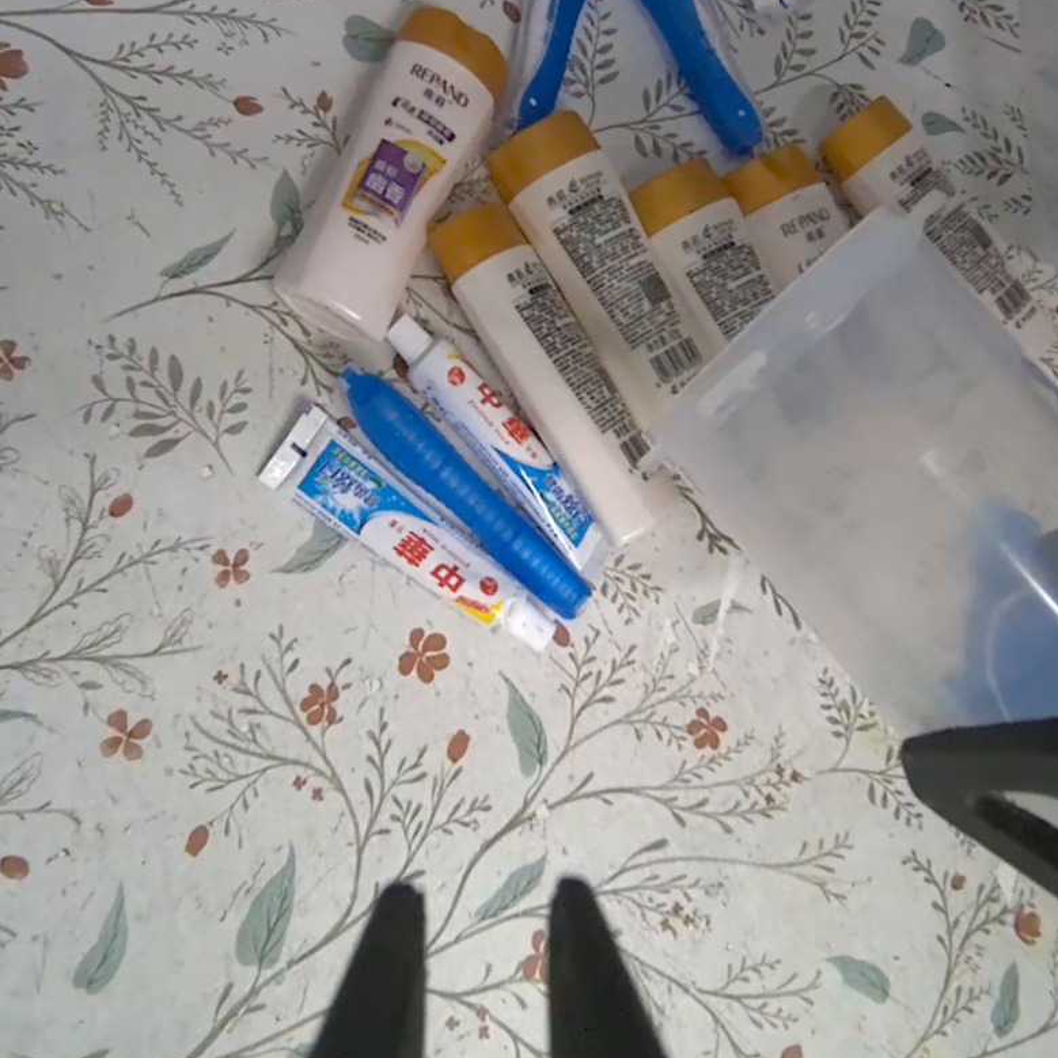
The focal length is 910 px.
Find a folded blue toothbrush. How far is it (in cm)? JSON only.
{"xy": [467, 500], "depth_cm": 29.6}
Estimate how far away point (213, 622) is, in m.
0.285
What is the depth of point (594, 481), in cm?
30.5
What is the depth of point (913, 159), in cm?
37.3
